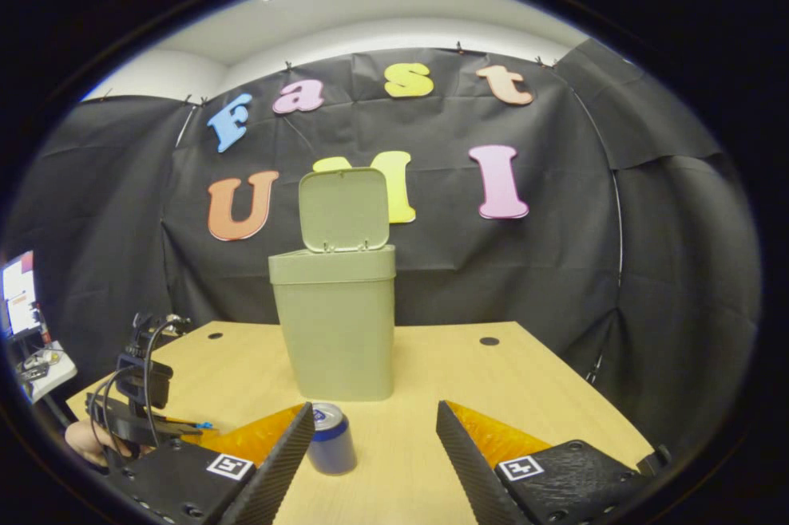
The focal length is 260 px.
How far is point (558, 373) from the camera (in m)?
0.433
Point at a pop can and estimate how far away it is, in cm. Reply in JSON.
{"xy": [331, 438], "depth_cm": 22.8}
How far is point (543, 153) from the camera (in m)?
0.597
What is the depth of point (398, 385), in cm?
48.4
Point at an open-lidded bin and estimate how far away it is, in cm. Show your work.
Pixel: (337, 319)
Endpoints: (271, 284), (394, 284)
Size in pixels = 394 - 271 = 123 px
True size: about 19.2 cm
Depth = focal length * true size / size in pixels = 260 * 19.2 / 123 = 40.6 cm
